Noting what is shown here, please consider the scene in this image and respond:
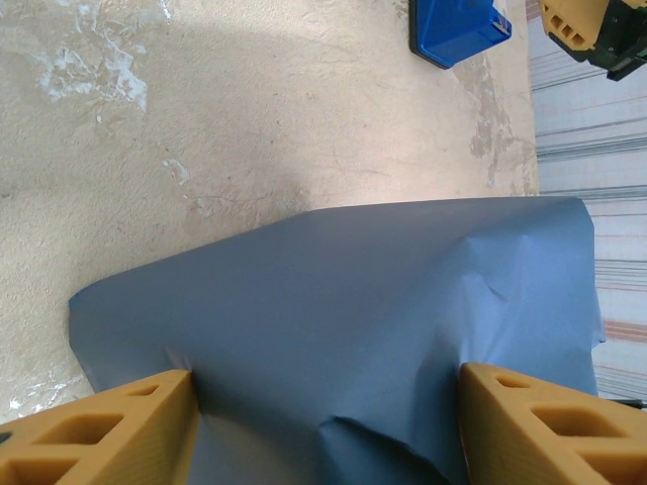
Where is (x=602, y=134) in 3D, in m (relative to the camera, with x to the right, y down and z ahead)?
(0.422, -0.157, 0.582)

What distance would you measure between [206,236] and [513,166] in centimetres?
44.9

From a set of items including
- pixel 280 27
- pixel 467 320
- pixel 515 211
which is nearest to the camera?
pixel 467 320

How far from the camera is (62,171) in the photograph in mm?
162

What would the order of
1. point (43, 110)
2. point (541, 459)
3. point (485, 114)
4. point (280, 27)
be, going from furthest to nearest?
point (485, 114) > point (280, 27) > point (43, 110) > point (541, 459)

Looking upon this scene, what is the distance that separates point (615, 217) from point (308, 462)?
2.301 feet

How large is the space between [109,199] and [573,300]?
0.613 ft

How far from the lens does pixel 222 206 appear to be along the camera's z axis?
21.5cm

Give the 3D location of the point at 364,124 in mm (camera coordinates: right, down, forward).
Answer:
(34, -87, 299)

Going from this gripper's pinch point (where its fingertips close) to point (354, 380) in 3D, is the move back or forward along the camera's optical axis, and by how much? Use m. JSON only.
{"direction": "back", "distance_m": 0.022}

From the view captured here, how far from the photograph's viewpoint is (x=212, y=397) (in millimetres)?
86

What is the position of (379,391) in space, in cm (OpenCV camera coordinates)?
(1.1, 2.8, 7.3)

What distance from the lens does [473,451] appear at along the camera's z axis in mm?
88

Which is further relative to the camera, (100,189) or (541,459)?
(100,189)

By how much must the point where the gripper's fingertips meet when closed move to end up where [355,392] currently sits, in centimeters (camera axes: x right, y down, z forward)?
(0.6, -0.7, -2.4)

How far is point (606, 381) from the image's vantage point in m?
0.674

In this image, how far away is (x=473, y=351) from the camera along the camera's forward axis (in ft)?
0.315

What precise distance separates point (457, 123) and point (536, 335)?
1.099 feet

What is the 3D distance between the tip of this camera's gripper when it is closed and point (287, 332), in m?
0.017

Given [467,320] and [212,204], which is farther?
[212,204]

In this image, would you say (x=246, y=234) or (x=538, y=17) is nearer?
(x=246, y=234)

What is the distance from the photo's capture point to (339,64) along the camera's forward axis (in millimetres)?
278

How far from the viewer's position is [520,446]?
0.216ft

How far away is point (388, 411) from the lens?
0.072m

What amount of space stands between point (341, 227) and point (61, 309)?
0.403ft

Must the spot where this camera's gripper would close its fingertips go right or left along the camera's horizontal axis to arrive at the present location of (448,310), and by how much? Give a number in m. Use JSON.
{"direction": "right", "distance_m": 0.029}

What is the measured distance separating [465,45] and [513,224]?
0.903 ft
